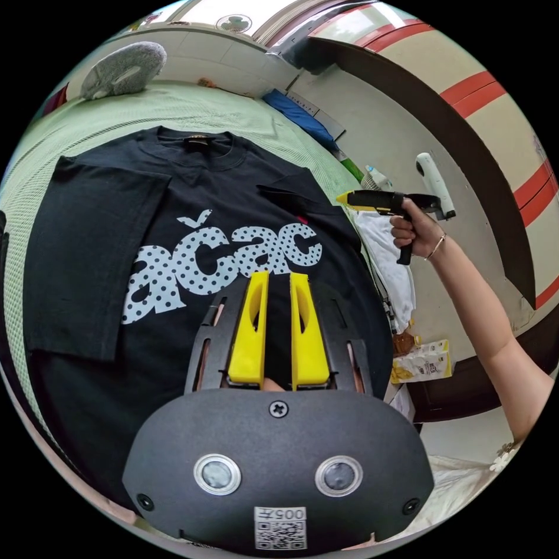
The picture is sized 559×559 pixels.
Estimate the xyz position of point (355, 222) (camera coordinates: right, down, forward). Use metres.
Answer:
(0.213, -0.163, 0.423)

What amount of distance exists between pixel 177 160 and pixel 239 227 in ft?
0.526

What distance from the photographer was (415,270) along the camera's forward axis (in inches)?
37.42

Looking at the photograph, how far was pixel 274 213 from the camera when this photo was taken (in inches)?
10.33

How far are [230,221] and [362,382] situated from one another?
0.732 ft

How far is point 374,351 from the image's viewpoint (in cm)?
27.0

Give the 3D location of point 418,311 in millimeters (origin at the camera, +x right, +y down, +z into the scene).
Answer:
(1114, 251, 1031)

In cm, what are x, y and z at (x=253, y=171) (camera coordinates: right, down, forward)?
(-5.2, -21.3, 28.7)

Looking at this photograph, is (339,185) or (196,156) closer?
(196,156)

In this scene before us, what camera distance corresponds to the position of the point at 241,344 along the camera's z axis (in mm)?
74

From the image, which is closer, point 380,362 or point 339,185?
point 380,362

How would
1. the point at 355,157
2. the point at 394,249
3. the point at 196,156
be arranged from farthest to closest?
the point at 355,157
the point at 394,249
the point at 196,156

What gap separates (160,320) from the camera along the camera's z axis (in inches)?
5.09

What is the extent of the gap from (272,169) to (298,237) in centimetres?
18.3

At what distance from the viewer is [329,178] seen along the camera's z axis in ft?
1.781

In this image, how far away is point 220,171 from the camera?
24.5 cm

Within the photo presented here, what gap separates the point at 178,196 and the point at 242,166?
0.163 meters

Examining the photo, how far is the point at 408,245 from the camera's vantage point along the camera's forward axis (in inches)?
9.15

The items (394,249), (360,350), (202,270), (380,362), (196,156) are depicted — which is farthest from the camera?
(394,249)

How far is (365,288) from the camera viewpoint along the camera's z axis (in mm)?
309

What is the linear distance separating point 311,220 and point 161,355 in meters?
0.304

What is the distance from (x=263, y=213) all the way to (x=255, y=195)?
0.042 m

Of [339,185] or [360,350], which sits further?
[339,185]
